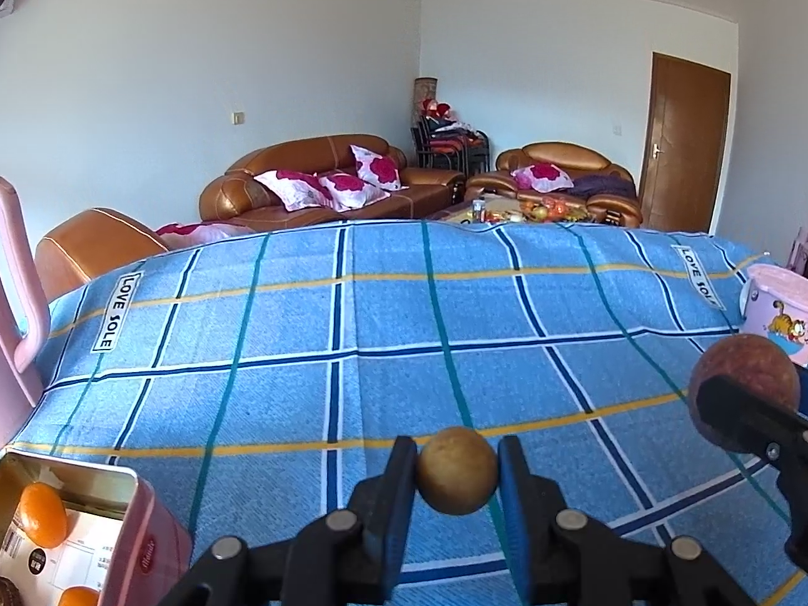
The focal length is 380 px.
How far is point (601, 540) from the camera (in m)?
0.070
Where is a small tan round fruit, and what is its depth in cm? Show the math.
Position in the image: (458, 479)
Edge pixels: (457, 426), (457, 516)
Size in the image = 516 − 426 = 90 px
Real size ≈ 2.7 cm
Distance from the camera = focal length × real size ÷ size in the image = 380 × 2.7 ÷ 90 = 11.4 cm
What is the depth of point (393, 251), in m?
0.330
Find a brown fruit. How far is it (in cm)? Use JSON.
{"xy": [746, 371], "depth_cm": 10.6}
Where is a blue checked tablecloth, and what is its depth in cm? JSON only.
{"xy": [405, 324], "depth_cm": 28.1}
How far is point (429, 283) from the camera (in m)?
0.316
